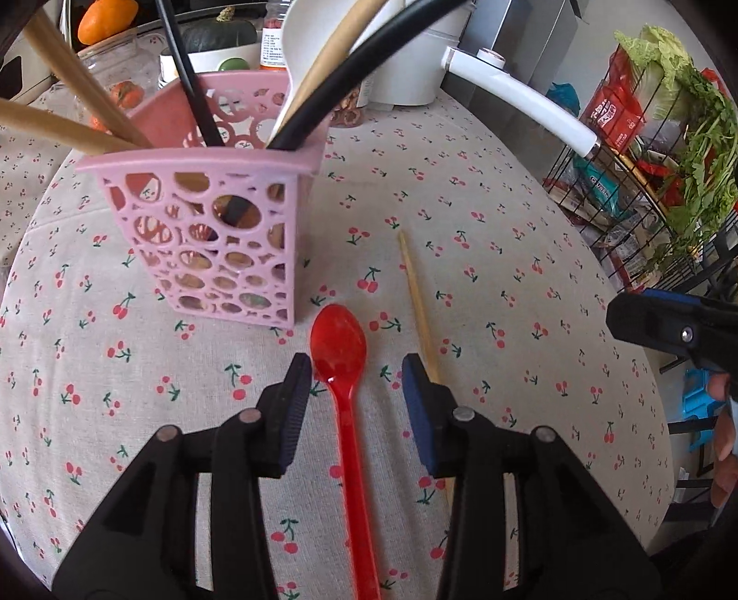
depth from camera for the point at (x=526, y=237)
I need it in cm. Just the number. 22.1
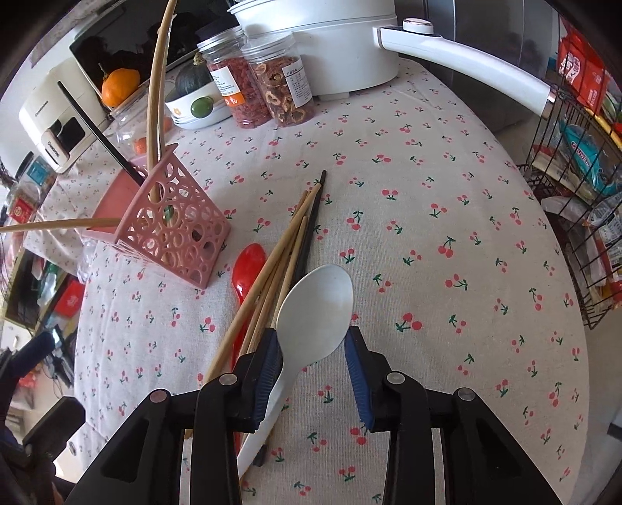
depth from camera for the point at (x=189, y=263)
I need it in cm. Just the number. 16.7
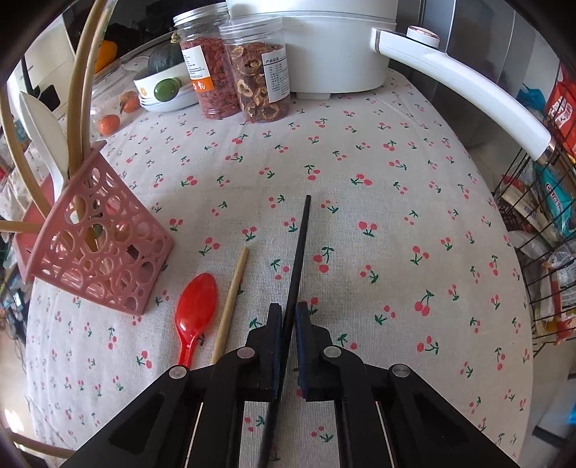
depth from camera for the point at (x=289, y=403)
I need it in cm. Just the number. 10.6
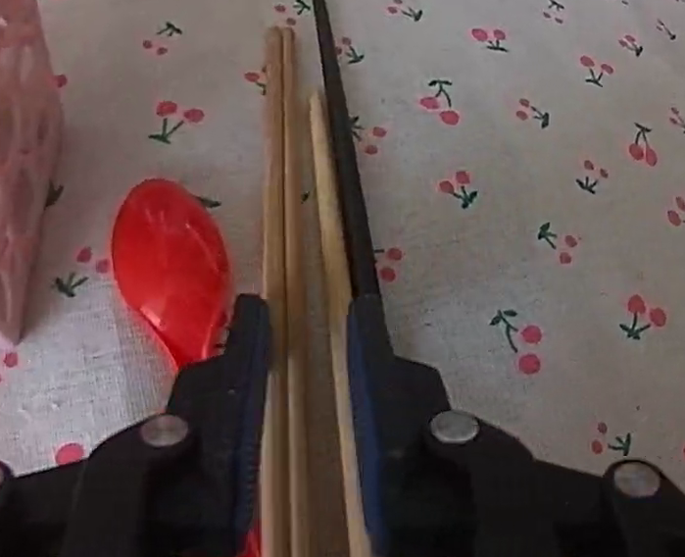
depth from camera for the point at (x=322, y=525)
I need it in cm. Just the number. 12.2
